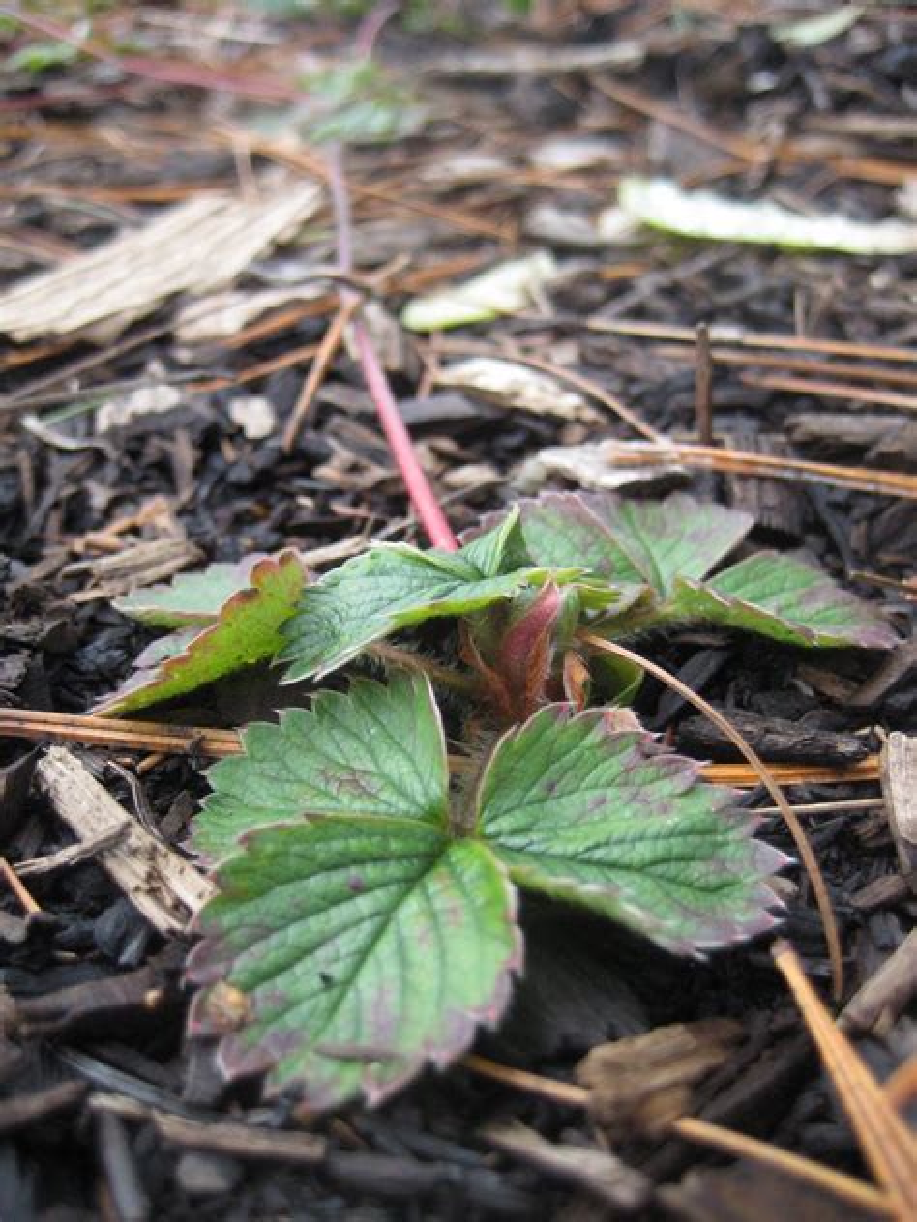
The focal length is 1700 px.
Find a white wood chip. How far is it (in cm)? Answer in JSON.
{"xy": [132, 847], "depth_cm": 25.0}
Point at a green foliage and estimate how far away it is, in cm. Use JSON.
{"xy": [540, 803], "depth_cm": 24.1}
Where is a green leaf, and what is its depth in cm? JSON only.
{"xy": [353, 954], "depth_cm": 22.3}
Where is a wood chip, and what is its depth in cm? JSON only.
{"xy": [219, 1134], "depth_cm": 21.4}
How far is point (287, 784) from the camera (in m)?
0.248
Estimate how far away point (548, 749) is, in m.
0.244
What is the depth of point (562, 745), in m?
0.244
